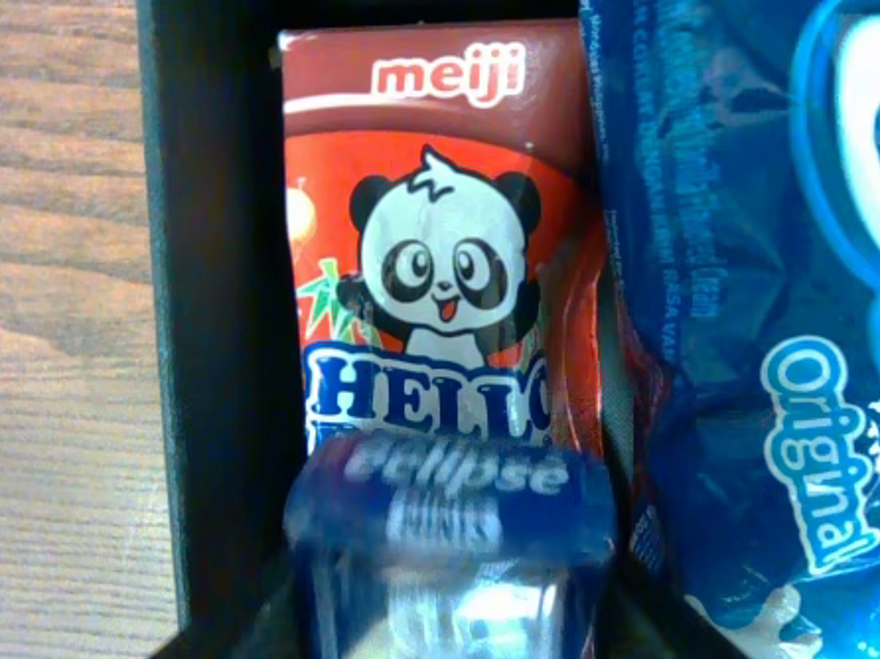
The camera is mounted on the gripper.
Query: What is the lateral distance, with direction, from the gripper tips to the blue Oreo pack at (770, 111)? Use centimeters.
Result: right by 3.7
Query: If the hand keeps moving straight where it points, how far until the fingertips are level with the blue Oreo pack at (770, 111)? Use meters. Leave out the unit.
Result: 0.006
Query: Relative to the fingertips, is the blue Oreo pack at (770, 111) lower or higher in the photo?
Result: Higher.
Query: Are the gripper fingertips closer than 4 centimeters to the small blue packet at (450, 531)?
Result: Yes.
